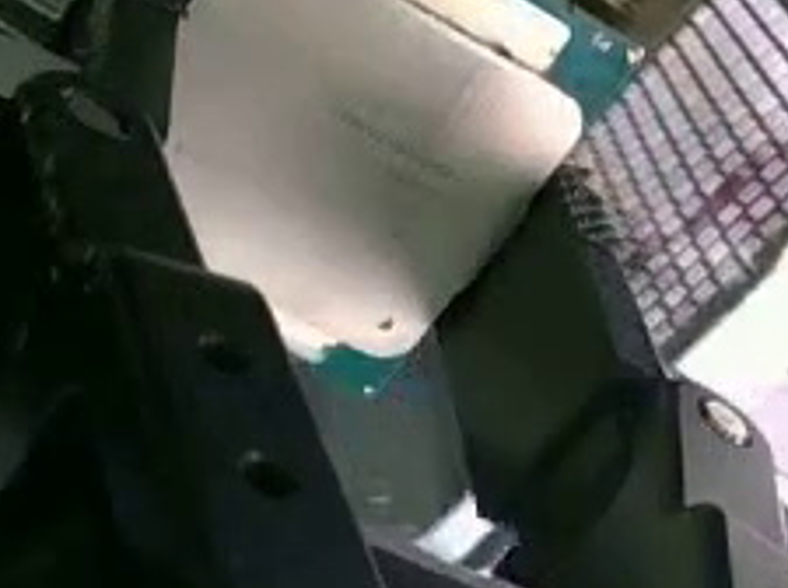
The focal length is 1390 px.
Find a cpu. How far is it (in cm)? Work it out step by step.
Pixel: (365, 159)
Opposite edges: (187, 0), (500, 241)
Size in the image = √((500 - 187)² + (241 - 0)²) = 395 px
Actual size ≈ 4.4 cm
Depth = focal length · actual size / size in the image = 1390 · 4.4 / 395 = 15.5 cm
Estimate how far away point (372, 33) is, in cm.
14.1
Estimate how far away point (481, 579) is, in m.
0.093
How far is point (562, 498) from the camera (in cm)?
12.8
